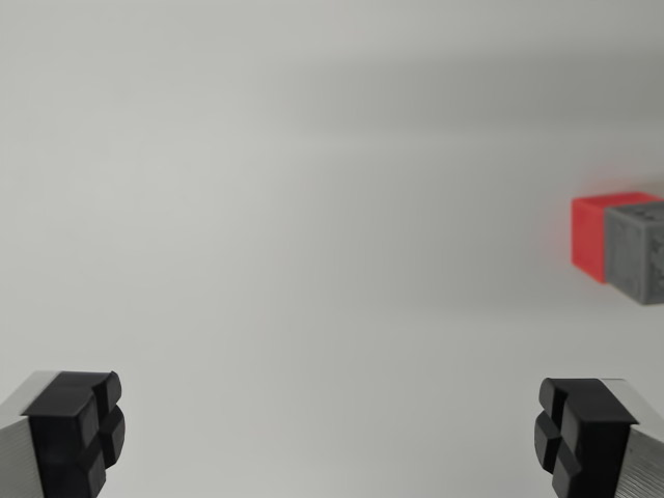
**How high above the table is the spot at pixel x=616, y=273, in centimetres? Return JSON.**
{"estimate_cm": 7.1}

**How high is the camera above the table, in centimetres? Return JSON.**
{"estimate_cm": 42.3}

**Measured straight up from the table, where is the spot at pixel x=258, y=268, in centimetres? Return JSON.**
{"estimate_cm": 0.0}

